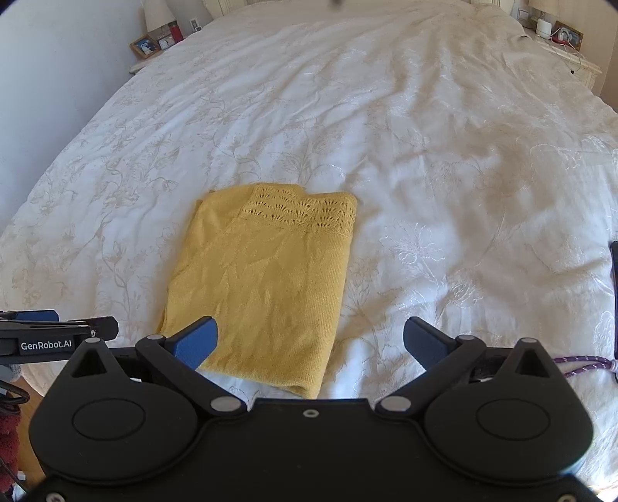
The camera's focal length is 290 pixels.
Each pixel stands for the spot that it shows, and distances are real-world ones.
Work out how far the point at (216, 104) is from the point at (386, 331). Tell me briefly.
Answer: approx 56.9 centimetres
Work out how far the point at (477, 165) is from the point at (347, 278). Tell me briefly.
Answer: approx 23.9 centimetres
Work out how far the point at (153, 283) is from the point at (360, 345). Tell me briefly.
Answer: approx 27.0 centimetres
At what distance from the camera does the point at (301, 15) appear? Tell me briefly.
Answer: Depth: 83.7 centimetres.
